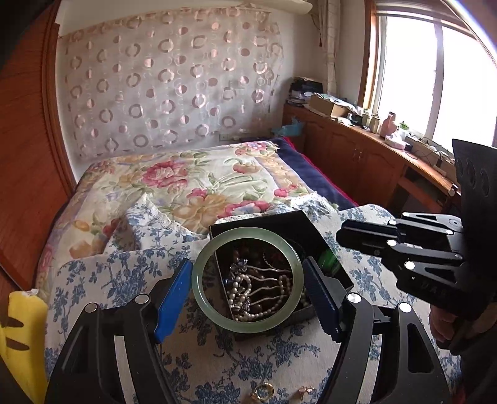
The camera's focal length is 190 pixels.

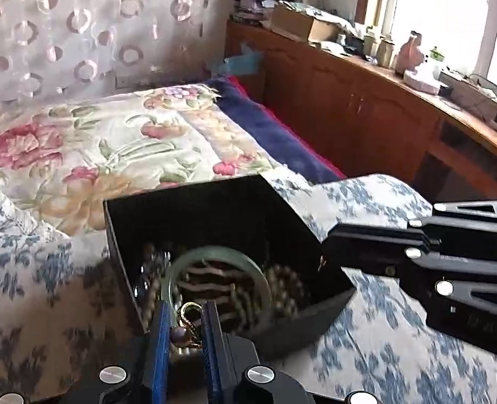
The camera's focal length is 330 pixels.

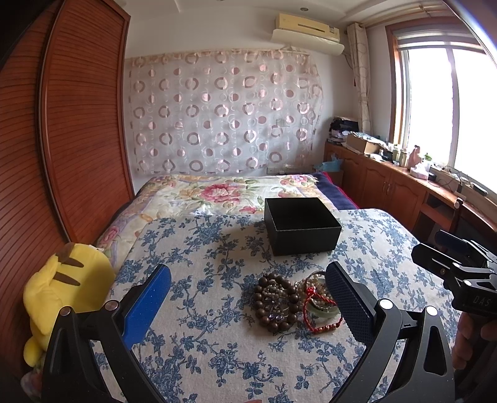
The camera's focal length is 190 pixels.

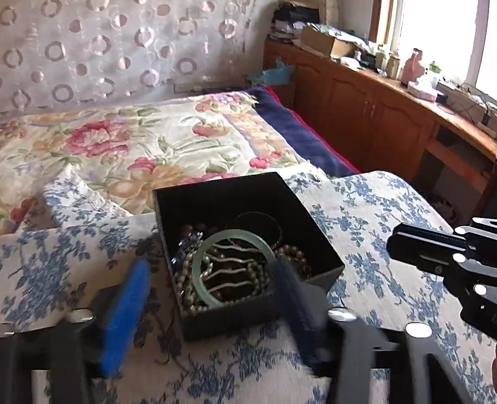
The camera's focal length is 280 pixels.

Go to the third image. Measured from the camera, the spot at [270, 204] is 0.419 meters away.
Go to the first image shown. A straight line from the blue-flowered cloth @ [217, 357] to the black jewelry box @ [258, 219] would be 0.169 meters long.
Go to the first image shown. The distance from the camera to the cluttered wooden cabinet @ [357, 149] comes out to 1.238 meters.
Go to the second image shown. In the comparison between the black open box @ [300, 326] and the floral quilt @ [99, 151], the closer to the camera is the black open box.
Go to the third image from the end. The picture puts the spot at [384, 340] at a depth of 0.231 meters.
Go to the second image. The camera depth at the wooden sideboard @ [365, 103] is 1.396 meters.
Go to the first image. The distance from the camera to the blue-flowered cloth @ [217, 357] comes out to 0.153 meters.
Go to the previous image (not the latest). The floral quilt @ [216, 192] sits 1.284 meters from the camera.
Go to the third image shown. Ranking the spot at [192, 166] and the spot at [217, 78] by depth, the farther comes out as the spot at [192, 166].
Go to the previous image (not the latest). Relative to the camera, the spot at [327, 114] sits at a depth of 2.019 meters.
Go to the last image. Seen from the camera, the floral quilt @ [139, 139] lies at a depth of 0.960 meters.
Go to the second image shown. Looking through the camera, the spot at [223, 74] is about 1.737 meters away.
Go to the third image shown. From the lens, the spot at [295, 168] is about 2.262 meters away.
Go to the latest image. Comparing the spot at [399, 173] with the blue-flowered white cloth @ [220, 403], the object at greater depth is the spot at [399, 173].
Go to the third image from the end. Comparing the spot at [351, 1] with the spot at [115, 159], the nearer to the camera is the spot at [115, 159].
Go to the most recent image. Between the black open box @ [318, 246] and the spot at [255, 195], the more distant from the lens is the spot at [255, 195].
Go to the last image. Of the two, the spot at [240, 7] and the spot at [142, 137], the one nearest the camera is the spot at [142, 137].
